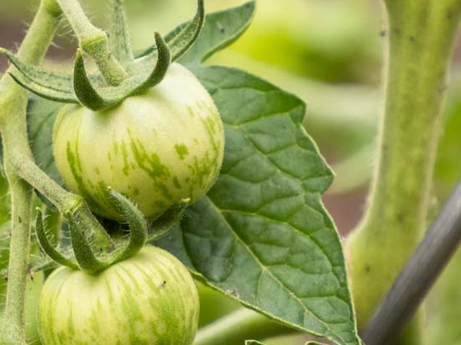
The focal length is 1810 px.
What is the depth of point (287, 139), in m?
0.403
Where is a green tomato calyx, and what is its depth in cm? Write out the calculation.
Location: (120, 53)
Edges: (32, 91), (201, 30)
Span in pixels = sqrt((201 - 32)^2 + (91 - 30)^2) = 180 px
Actual span: about 3.8 cm
Distance from the camera = focal length * actual span / span in pixels = 1810 * 3.8 / 180 = 38.2 cm
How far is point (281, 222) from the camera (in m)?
0.398
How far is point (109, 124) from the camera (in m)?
0.372
